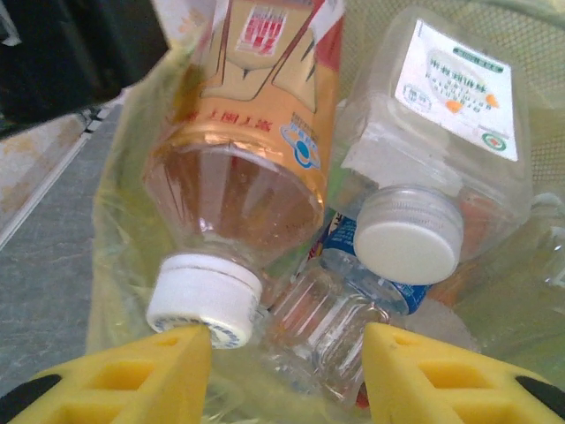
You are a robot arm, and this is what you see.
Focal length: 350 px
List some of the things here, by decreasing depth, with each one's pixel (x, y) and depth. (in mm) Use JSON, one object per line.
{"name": "clear plastic bottle", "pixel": [337, 255], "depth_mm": 191}
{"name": "clear plastic bottle", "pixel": [432, 147], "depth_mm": 139}
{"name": "orange labeled plastic bottle", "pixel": [237, 177], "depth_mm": 91}

